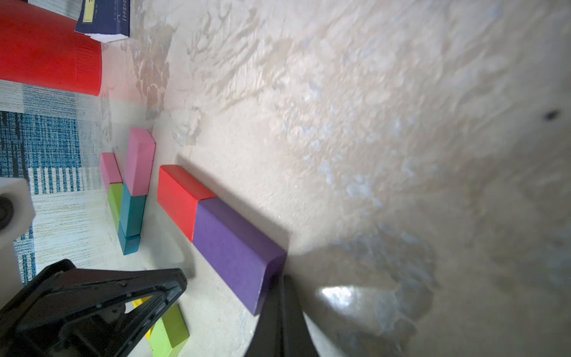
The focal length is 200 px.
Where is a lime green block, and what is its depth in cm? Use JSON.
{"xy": [169, 336], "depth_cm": 16.9}
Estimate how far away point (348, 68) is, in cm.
7.5
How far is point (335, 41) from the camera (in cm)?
7.7
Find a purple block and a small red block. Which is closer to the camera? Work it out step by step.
Purple block: at (242, 254), depth ≈ 9.7 cm
Small red block: at (181, 192), depth ≈ 13.5 cm
Depths: 9.7 < 13.5
Closer to the camera: purple block
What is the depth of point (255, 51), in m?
0.105
